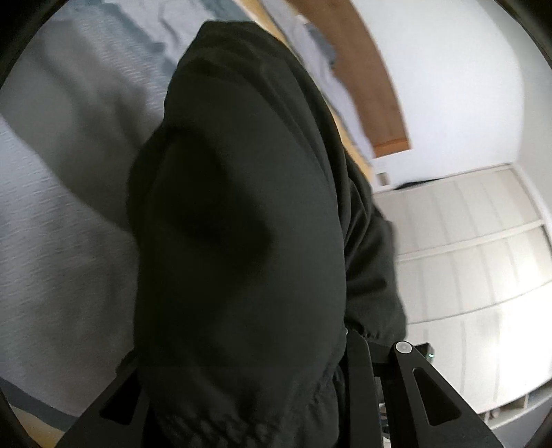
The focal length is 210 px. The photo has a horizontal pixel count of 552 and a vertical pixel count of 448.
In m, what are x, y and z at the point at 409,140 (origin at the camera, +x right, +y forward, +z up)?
(1.012, 1.330, 0.740)

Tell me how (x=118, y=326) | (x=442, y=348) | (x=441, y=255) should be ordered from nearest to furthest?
(x=118, y=326) < (x=442, y=348) < (x=441, y=255)

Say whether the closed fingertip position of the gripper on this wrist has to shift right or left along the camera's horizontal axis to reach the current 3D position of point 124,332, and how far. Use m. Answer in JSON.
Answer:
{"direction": "left", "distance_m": 0.122}

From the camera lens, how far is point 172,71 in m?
0.24

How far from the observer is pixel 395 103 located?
1.10 meters

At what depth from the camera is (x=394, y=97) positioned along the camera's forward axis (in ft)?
3.50

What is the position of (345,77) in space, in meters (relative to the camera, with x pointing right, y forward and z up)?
(0.414, 1.039, 1.011)

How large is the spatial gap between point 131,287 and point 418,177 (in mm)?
2082

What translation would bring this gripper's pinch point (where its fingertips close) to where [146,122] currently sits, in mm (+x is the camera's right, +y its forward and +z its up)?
(-144, 43, 157)

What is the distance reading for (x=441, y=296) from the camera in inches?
42.47

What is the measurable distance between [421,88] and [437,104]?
0.18 meters

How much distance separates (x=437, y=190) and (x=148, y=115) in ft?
6.54

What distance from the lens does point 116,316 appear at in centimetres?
11.8

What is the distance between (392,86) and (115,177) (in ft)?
5.16

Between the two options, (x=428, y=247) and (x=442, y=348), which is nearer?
(x=442, y=348)

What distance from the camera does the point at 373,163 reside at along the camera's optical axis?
1617 mm

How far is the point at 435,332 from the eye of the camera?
39.34 inches

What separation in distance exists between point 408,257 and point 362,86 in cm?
123.9

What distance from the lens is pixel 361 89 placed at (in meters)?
1.09

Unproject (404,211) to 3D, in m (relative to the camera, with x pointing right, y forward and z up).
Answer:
(1.038, 1.560, 0.197)

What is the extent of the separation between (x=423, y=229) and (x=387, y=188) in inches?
21.96

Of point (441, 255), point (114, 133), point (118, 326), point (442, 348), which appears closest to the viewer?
point (118, 326)

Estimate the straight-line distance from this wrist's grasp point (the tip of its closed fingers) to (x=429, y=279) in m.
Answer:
1.50

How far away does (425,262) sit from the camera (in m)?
1.26

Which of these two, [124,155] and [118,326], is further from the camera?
[124,155]

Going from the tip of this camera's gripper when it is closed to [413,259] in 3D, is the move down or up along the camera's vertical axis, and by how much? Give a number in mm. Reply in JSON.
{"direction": "down", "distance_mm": 143}

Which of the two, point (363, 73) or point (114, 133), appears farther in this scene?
point (363, 73)
